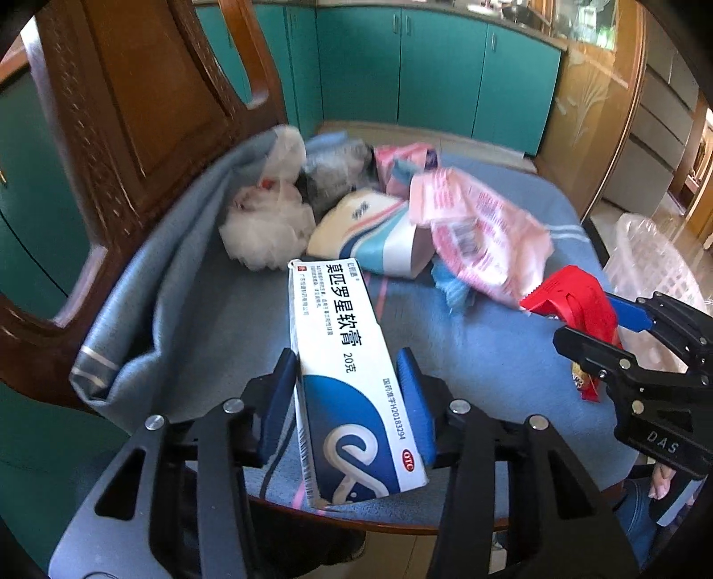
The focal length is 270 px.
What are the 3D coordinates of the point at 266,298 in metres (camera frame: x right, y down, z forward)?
(-0.054, 0.008, 0.186)

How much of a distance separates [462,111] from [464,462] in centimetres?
155.4

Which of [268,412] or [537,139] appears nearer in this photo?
[268,412]

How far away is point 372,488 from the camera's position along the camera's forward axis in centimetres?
6.8

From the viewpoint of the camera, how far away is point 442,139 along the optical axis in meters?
1.28

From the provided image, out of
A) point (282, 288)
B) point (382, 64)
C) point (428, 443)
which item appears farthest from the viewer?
point (382, 64)

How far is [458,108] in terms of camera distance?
3.654ft

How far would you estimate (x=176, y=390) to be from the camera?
0.14m

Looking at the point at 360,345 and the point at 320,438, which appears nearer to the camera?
the point at 320,438

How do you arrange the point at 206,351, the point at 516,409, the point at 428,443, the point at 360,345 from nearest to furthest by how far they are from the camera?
the point at 428,443 → the point at 360,345 → the point at 516,409 → the point at 206,351

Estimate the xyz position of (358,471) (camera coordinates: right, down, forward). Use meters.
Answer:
(0.004, 0.057, 0.070)

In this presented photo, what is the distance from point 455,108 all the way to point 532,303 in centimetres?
146.1

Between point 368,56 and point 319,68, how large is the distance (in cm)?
27.8

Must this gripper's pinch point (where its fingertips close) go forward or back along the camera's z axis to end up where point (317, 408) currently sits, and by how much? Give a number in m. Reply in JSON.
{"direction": "back", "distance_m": 0.047}

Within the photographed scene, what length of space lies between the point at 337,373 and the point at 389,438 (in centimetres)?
2.9

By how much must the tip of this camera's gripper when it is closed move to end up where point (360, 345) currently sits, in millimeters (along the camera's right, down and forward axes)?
(6, -13, -30)

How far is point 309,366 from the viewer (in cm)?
9.4

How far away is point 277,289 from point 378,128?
1466 millimetres

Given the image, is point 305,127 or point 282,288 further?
point 305,127

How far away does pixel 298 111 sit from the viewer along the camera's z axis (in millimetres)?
1102

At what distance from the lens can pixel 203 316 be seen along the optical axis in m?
0.18

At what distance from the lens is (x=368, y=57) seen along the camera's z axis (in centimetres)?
100.4

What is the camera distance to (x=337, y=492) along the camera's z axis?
0.216 feet

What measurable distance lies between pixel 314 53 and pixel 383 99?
0.45 meters

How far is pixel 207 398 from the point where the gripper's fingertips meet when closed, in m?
0.09

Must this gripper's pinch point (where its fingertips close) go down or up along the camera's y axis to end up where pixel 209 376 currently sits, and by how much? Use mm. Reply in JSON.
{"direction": "down", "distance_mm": 22}

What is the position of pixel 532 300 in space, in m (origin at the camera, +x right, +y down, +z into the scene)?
(0.095, 0.007, 0.115)
